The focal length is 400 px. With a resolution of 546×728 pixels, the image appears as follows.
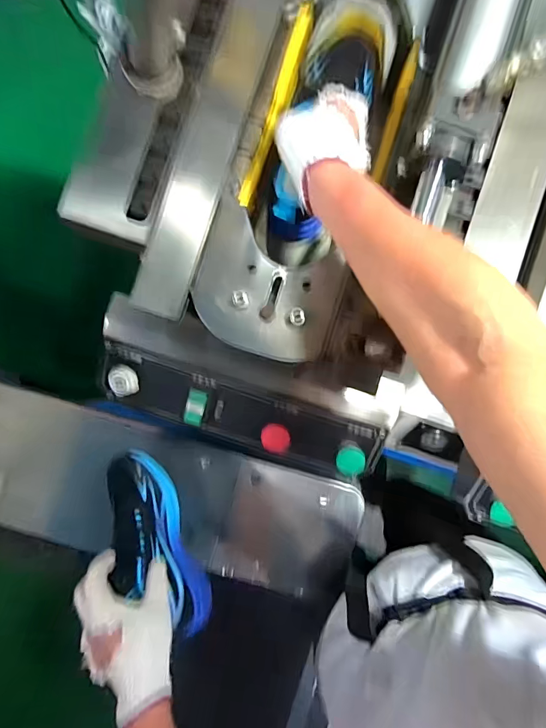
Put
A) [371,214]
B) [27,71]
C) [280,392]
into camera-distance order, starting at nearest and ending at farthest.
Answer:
[371,214]
[280,392]
[27,71]

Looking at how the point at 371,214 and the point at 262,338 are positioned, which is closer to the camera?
the point at 371,214

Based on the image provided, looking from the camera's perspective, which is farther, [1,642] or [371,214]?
[1,642]

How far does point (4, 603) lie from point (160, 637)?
0.588m

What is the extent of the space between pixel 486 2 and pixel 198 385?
505 millimetres

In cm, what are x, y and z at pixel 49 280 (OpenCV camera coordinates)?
(-98.0, -36.4, 178.5)

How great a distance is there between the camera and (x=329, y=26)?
50.9cm

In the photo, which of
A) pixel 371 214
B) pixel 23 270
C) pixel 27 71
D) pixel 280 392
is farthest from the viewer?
pixel 23 270

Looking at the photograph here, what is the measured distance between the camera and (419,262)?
0.286 m

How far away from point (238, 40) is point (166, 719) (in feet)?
2.506

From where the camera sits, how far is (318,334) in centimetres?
45.4

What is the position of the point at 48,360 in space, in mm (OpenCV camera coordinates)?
(-989, -14, 1781)

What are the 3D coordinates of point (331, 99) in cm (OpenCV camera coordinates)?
(5.8, -26.3, 40.9)

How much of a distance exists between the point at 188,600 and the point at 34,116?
1.809 m

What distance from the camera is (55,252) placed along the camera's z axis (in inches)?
69.47

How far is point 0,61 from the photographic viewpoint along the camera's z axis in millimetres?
1433

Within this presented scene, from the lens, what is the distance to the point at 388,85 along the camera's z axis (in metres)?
0.533

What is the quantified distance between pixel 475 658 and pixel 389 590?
0.245 m

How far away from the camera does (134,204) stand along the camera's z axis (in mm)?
473

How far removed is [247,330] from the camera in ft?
1.478

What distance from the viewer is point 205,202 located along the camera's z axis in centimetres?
46.6

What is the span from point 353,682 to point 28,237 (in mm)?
1879

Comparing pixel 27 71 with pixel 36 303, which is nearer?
pixel 27 71
